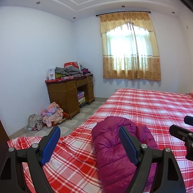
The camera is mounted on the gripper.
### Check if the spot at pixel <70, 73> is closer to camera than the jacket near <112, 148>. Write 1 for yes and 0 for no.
0

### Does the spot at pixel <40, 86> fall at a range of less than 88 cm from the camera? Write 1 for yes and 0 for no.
0

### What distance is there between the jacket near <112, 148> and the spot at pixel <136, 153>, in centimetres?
24.3 cm or so.

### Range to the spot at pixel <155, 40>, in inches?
The spot at pixel <155, 40> sits about 64.9 in away.

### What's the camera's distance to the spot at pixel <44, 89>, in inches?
Approximately 68.7 in.

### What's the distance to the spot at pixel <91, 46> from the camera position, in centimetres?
242.6 cm from the camera.

